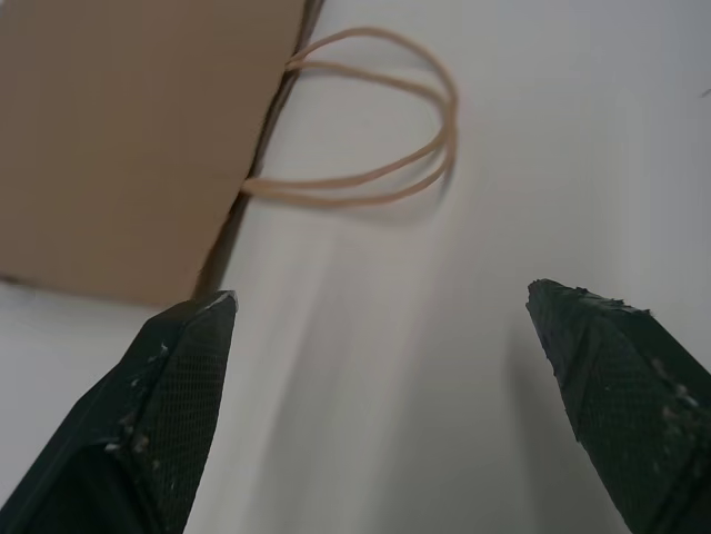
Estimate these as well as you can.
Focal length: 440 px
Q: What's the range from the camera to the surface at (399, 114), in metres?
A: 0.176
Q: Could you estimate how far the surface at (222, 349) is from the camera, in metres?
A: 0.091
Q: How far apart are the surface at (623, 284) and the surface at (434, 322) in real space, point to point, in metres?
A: 0.056
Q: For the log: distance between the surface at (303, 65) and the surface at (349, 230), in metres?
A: 0.092
